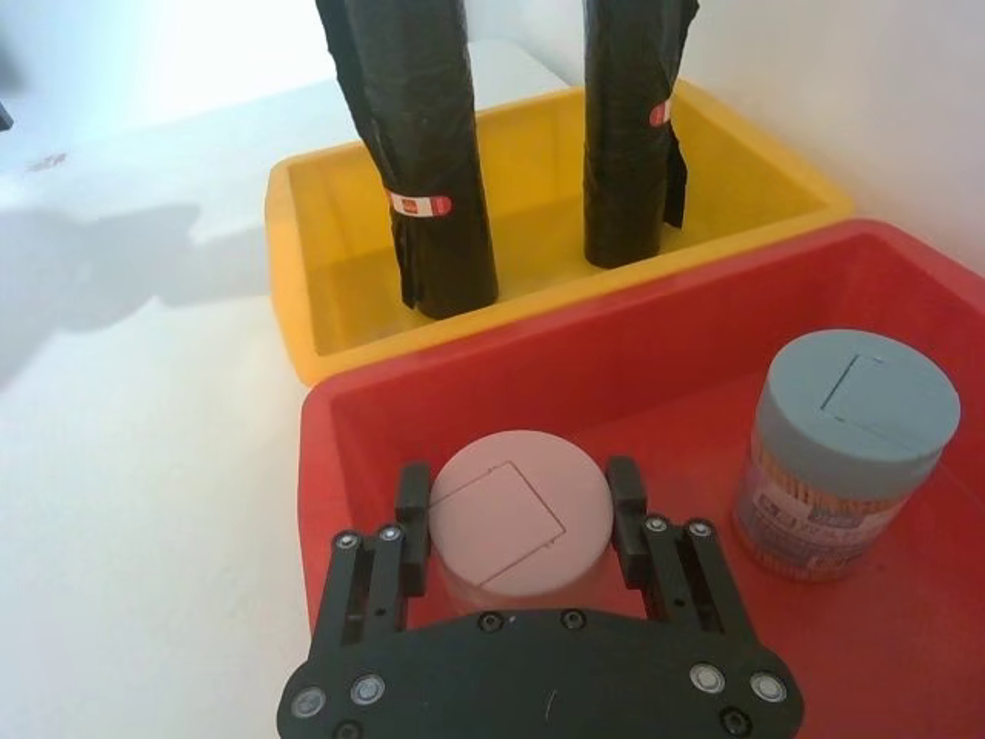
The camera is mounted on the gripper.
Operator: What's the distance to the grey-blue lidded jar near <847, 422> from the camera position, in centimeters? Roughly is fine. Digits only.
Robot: 16
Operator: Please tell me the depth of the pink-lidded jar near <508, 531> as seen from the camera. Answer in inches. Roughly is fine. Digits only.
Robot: 6
